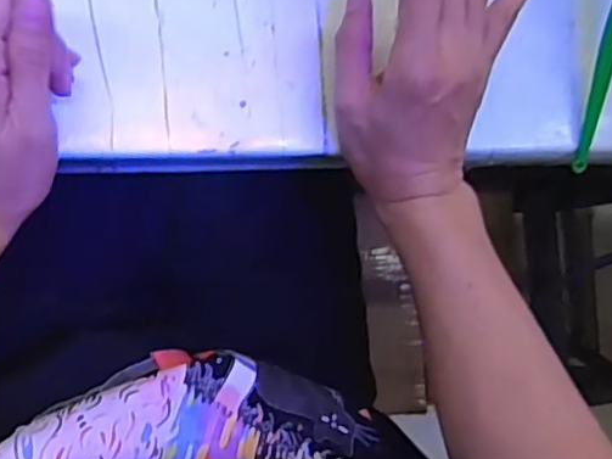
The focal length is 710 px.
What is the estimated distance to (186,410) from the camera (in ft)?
1.089

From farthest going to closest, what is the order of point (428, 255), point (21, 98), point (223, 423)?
point (428, 255), point (223, 423), point (21, 98)

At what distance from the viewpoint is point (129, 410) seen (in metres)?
0.311

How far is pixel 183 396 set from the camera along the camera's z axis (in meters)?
0.332

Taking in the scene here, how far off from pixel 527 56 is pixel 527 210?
23.07 inches

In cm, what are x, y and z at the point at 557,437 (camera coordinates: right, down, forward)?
(10.9, 9.4, 33.3)

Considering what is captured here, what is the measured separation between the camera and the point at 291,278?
18.37 inches

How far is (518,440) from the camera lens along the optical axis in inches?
13.30

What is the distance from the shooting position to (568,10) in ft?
1.539

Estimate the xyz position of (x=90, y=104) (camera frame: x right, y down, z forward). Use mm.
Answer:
(-115, -67, 374)

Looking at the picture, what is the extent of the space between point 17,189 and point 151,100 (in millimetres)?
98

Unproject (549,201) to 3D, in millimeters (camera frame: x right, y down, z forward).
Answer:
(307, -31, 1015)

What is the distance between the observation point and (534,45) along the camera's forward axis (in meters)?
0.471

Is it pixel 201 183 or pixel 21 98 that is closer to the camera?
pixel 21 98

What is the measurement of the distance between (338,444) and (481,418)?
80 millimetres

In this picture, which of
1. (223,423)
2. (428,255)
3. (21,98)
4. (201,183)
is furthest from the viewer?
(201,183)

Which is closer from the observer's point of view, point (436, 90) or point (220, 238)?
point (436, 90)

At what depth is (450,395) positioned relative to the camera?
367 mm

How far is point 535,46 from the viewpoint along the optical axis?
0.471 metres

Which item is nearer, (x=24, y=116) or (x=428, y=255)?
(x=24, y=116)

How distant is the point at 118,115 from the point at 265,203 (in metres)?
0.123

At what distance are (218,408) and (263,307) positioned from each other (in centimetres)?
12.0

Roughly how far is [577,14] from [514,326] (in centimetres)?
20.3
